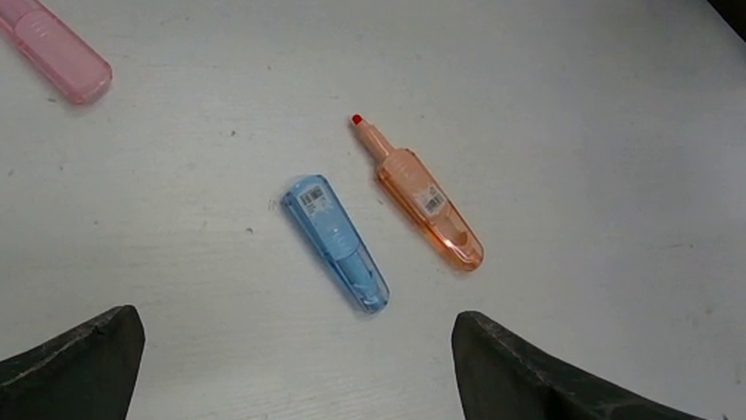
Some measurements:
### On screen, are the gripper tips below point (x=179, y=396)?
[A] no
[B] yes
[A] no

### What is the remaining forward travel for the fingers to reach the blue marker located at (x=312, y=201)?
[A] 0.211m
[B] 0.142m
[B] 0.142m

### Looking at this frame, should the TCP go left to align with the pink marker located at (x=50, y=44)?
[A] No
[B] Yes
[B] Yes

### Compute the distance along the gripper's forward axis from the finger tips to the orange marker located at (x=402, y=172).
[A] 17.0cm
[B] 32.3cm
[A] 17.0cm

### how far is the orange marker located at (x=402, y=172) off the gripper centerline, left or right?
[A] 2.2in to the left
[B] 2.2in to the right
[B] 2.2in to the right

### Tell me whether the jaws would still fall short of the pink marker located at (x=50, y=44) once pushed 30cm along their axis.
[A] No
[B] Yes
[A] No

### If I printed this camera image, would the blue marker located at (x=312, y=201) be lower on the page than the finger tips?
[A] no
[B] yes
[A] no

